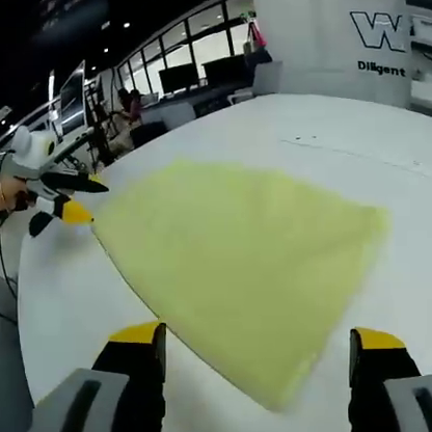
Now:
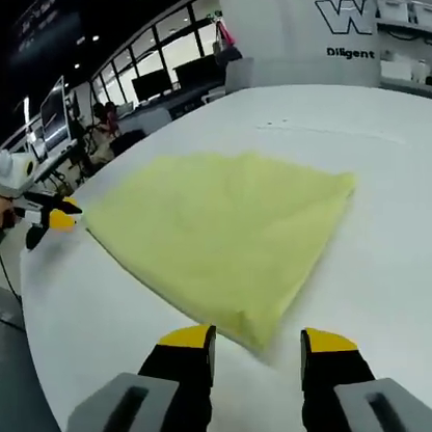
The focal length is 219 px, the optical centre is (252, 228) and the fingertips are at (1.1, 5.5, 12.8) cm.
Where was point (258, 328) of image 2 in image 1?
[277, 388]
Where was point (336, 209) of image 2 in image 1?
[367, 248]
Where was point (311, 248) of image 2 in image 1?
[339, 293]
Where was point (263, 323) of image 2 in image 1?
[283, 379]
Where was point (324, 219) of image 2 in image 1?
[354, 259]
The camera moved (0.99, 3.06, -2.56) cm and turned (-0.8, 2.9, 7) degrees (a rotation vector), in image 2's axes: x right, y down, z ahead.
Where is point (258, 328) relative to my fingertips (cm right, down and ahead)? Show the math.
Same point in image 1: (277, 388)
Lens distortion: too large to triangulate
Depth by eye ≈ 13.3 cm
Right of the camera ≈ 0.3 cm
Down from the camera ≈ 6.6 cm
Offset = (right, down, depth) - fingertips = (0.3, 6.6, 13.3) - (1.1, 5.5, 12.8) = (-0.8, 1.1, 0.5) cm
Between the fingers? maybe
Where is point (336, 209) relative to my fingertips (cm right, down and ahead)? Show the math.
Same point in image 1: (367, 248)
Lens distortion: too large to triangulate
Depth by eye ≈ 19.6 cm
Right of the camera ≈ 7.9 cm
Down from the camera ≈ -1.8 cm
Offset = (right, down, depth) - fingertips = (7.9, -1.8, 19.6) - (1.1, 5.5, 12.8) = (6.8, -7.3, 6.8) cm
Between the fingers? no
